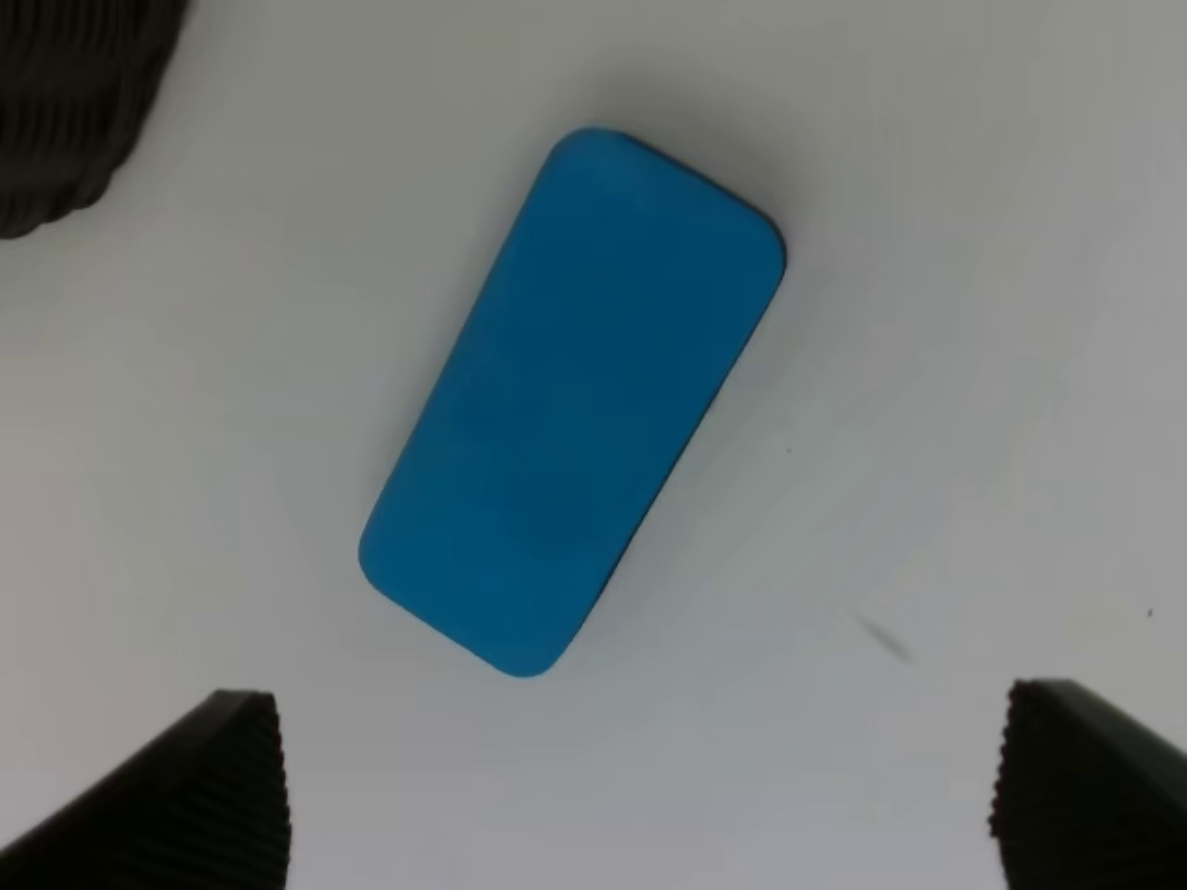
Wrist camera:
estimated width of the flat blue rounded-rectangle eraser: 5 cm
longest extent of the flat blue rounded-rectangle eraser: 11 cm
